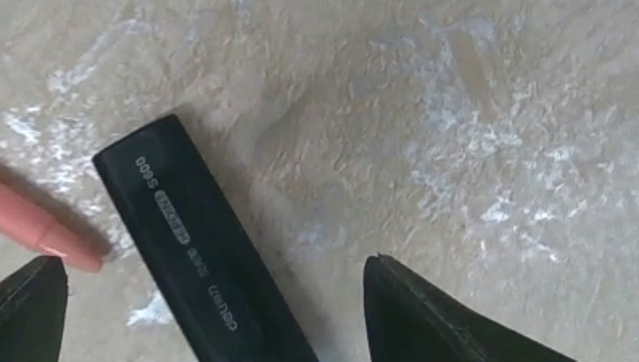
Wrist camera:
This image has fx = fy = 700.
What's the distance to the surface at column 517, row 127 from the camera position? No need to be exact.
0.17 m

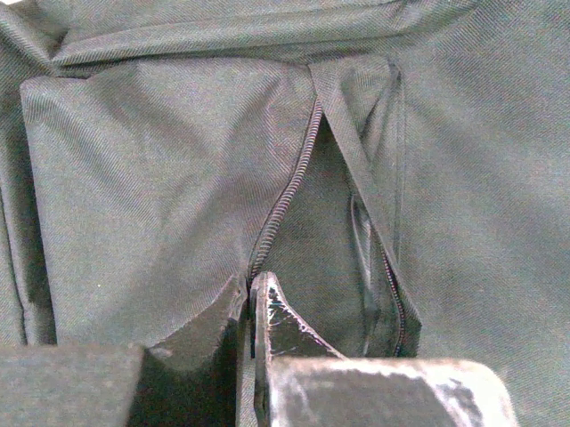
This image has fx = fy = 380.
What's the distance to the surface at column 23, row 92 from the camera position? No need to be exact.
0.19 m

